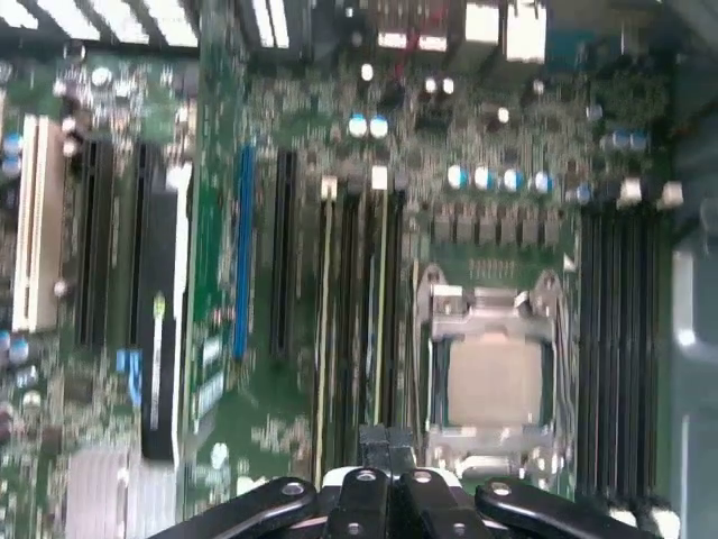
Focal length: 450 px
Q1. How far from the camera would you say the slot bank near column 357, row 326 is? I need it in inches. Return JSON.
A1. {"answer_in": 7.9}

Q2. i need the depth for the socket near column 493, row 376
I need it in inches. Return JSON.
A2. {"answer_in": 7.9}

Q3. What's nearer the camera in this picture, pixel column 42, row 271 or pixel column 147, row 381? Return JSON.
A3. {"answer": "pixel column 147, row 381"}

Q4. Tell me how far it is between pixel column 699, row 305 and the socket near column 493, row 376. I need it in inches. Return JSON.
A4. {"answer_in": 4.1}

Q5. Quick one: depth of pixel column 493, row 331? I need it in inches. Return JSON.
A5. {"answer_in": 7.9}

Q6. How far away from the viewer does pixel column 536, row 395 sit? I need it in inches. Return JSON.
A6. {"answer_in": 7.9}

